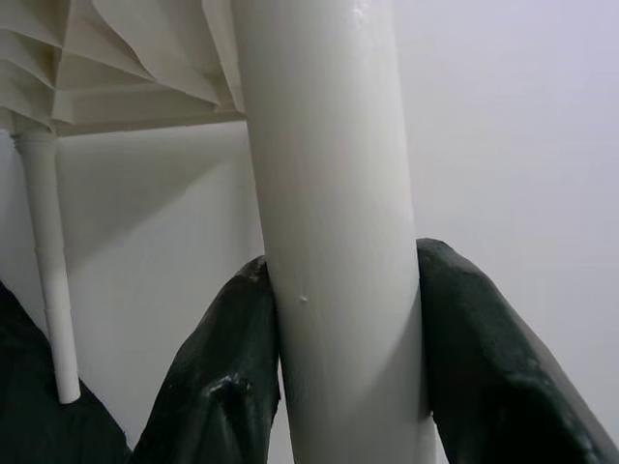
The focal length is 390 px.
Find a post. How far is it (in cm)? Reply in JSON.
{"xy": [319, 60], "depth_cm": 6.8}
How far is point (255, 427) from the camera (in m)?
0.063
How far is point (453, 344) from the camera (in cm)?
6.8
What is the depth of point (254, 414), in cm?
6.3
